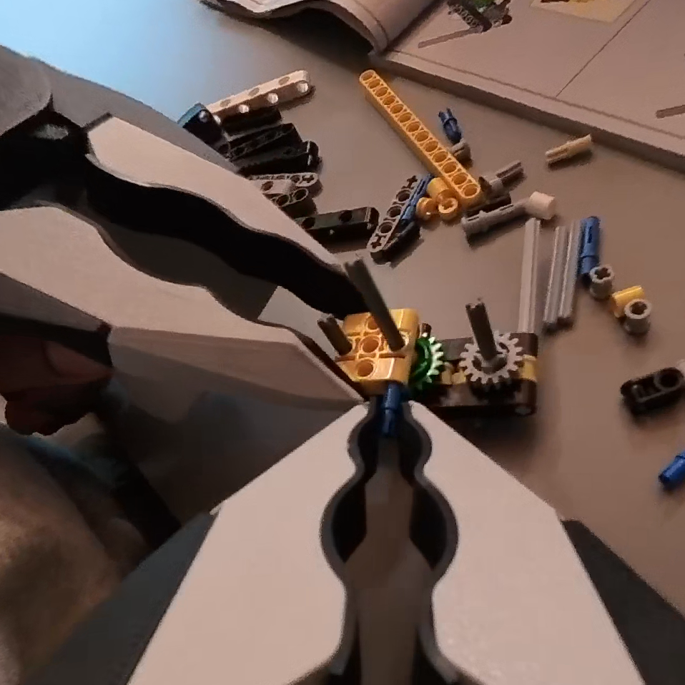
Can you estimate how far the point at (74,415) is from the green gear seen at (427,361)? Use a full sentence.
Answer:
A straight line from the green gear seen at (427,361) to the point at (74,415) would be 0.137 meters long.
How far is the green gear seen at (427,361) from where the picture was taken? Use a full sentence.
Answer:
The estimated depth of the green gear seen at (427,361) from the camera is 0.162 meters.
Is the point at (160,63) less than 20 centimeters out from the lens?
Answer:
No
